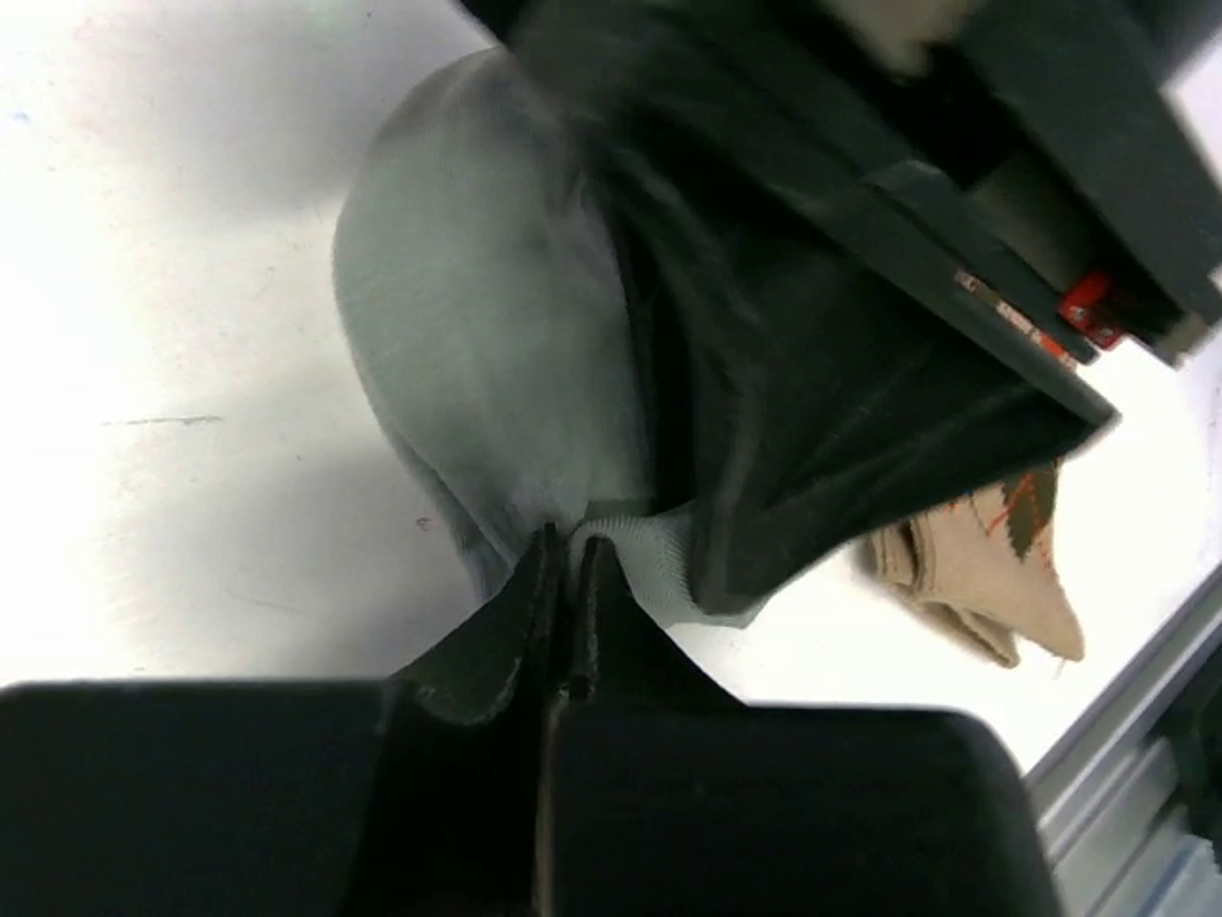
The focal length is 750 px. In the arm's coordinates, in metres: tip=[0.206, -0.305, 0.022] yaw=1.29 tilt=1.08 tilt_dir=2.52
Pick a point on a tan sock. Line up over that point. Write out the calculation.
Tan sock: at (969, 562)
Going straight down, the gripper lands at: (550, 551)
Error right in the image ≈ 0.114 m
Error up in the image ≈ -0.002 m
Image right, in the arm's axes = (cos(yaw), sin(yaw)) = (cos(1.29), sin(1.29)) = (0.277, 0.961)
Image up, in the arm's axes = (-sin(yaw), cos(yaw)) = (-0.961, 0.277)
Move = error right * image right + error up * image up = 0.114 * (0.277, 0.961) + (-0.002) * (-0.961, 0.277) = (0.034, 0.109) m
Target = tip + move = (0.206, -0.305) + (0.034, 0.109) = (0.240, -0.196) m
Distance to move = sqrt(0.034^2 + 0.109^2) = 0.114 m
Lined up already (within 0.02 m)? 0.114 >= 0.02, so no
